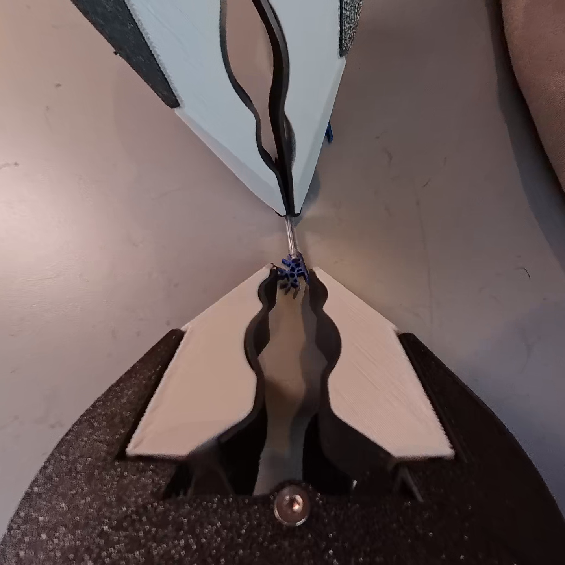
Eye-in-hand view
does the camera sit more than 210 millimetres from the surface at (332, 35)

no

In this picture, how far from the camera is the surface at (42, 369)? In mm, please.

149 millimetres from the camera.

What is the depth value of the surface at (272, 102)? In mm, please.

Maybe 128 millimetres.

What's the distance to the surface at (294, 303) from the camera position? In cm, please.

About 15.4 centimetres from the camera.

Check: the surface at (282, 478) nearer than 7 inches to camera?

yes

